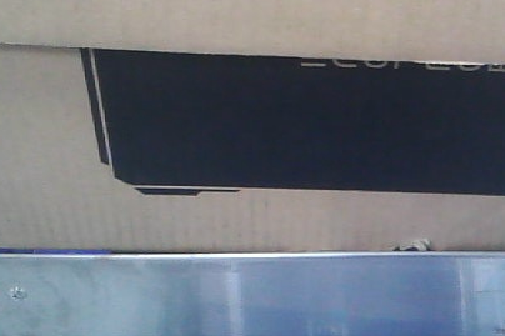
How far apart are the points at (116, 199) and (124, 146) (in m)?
0.03
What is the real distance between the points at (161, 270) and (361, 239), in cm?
9.7
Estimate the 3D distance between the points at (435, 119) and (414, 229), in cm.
6.2
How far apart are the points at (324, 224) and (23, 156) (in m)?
0.14
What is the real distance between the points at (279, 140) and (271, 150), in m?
0.006
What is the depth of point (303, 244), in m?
0.29
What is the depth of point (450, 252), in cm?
29.2
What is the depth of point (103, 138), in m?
0.26
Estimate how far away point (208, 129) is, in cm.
25.7
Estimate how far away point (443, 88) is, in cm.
24.7
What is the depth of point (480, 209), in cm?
28.1
